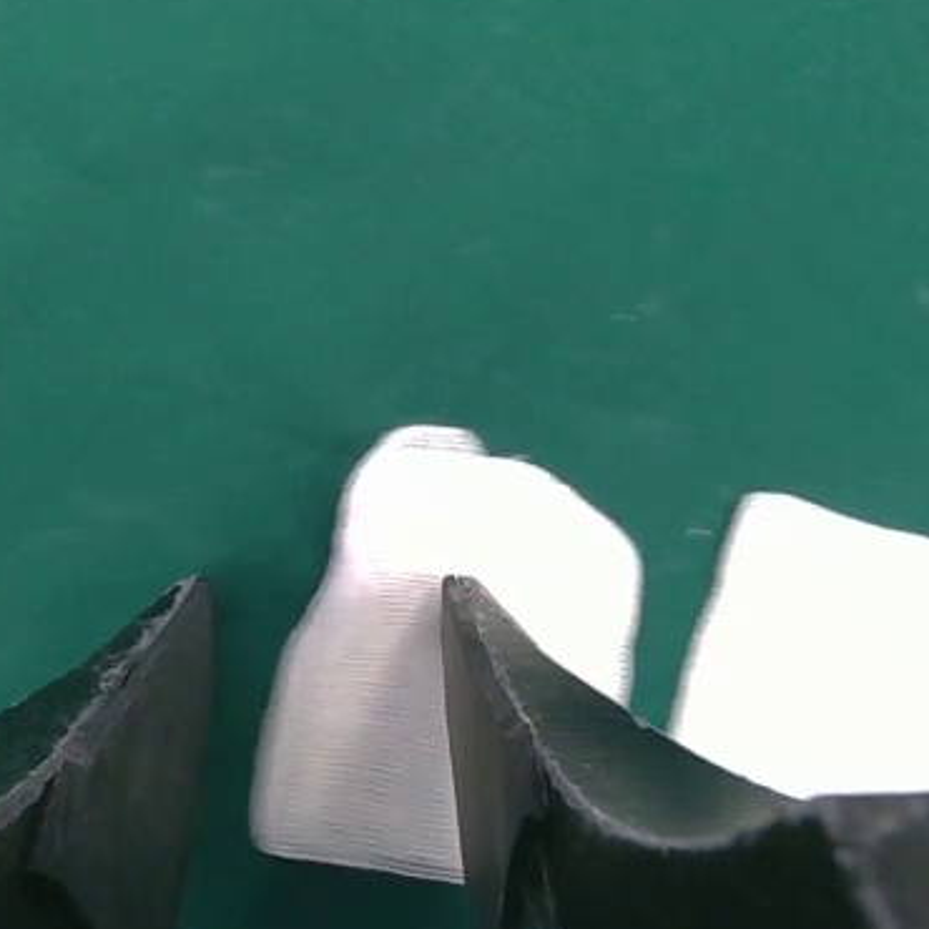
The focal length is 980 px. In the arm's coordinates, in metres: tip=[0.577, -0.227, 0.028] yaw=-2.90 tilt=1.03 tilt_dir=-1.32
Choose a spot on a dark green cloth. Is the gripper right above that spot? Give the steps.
Dark green cloth: pixel (706, 161)
Spot straight below the gripper: (332, 595)
Error right in the image ≈ 0.063 m
Error up in the image ≈ 0.073 m
Image right, in the arm's axes = (cos(yaw), sin(yaw)) = (cos(-2.90), sin(-2.90)) = (-0.971, -0.239)
Image up, in the arm's axes = (-sin(yaw), cos(yaw)) = (0.239, -0.971)
Move = error right · image right + error up · image up = 0.063 · (-0.971, -0.239) + 0.073 · (0.239, -0.971) = (-0.044, -0.086) m
New position = tip + move = (0.577, -0.227) + (-0.044, -0.086) = (0.533, -0.313) m
Length of the move = √((-0.044)² + (-0.086)²) = 0.097 m
Lined up (within 0.02 m)? 0.097 ≥ 0.02, so no
